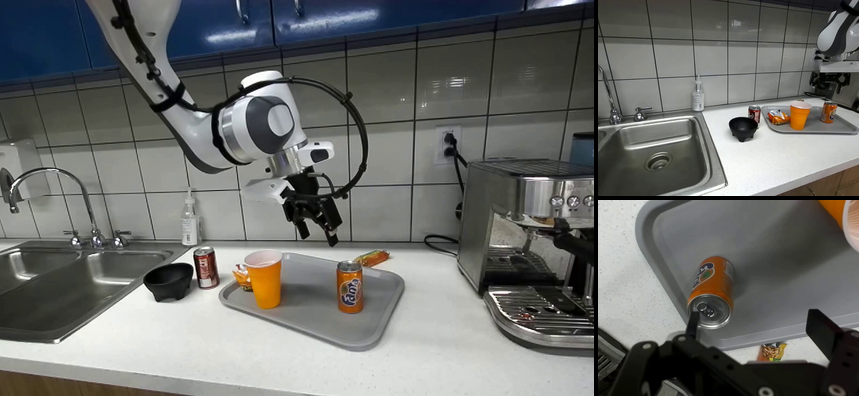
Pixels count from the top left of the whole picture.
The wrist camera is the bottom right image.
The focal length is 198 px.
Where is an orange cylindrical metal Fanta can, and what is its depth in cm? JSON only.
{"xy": [713, 288], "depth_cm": 22.8}
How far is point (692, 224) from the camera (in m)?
0.28
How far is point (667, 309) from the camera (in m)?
0.38
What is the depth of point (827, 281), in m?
0.32
